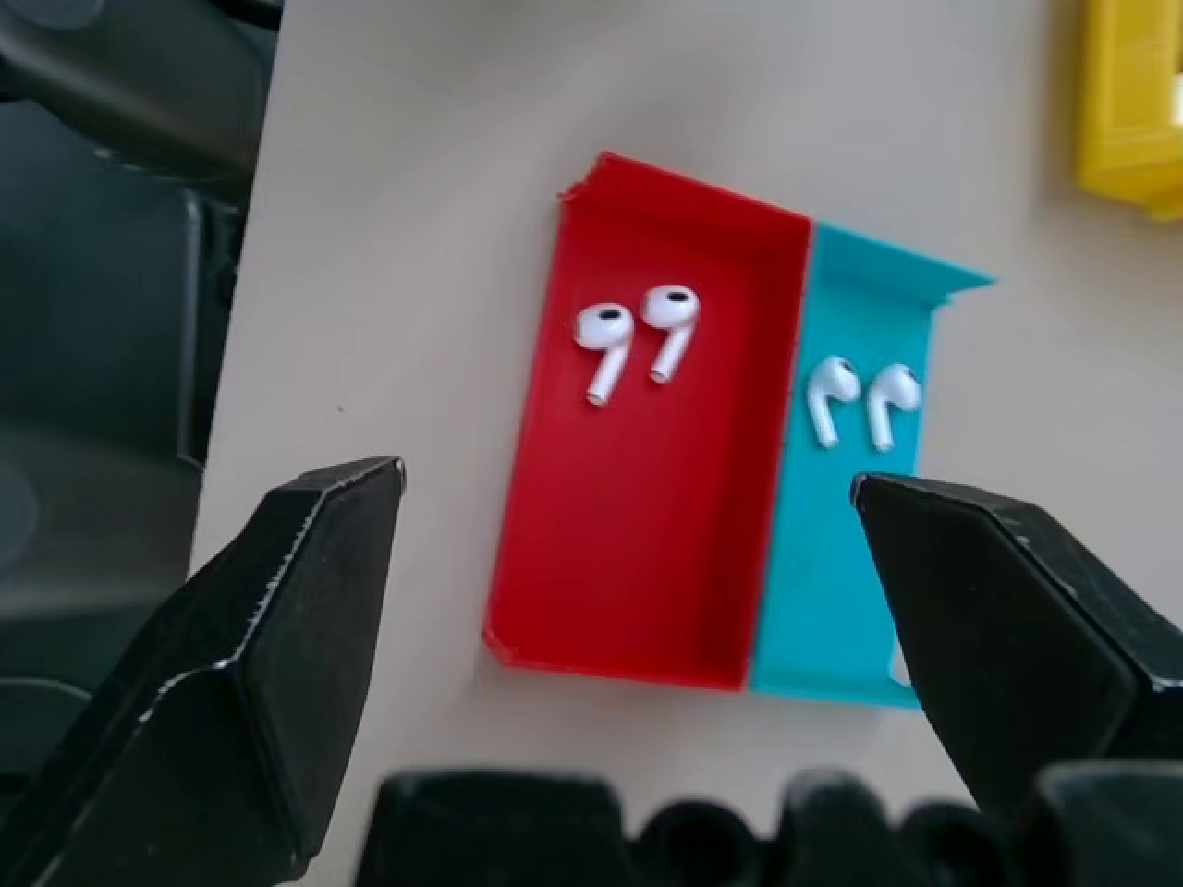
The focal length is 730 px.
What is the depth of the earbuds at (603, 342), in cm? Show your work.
Physical size ≈ 3.1 cm
Opposite edges: (603, 303), (603, 403)
Size in pixels = 403 - 303 = 100 px
Depth = focal length × physical size / size in pixels = 730 × 3.1 / 100 = 22.6 cm
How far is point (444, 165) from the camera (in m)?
0.231
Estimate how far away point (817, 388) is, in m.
0.254
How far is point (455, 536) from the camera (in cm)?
22.3
